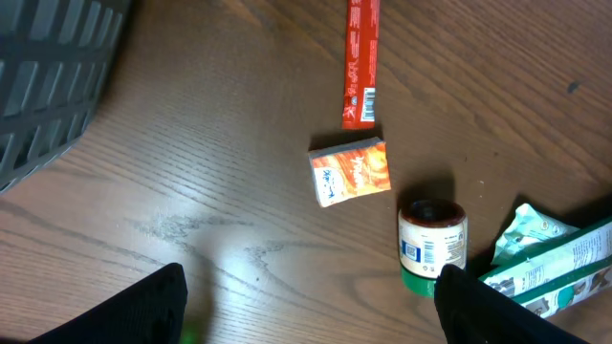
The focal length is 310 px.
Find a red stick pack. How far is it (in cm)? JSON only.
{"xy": [358, 17], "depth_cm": 27.9}
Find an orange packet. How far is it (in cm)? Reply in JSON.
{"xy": [349, 166], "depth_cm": 29.3}
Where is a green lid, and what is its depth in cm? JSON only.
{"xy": [419, 285], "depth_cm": 32.1}
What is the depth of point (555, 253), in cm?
36.4
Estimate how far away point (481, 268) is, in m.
0.395
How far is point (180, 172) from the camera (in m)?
0.300
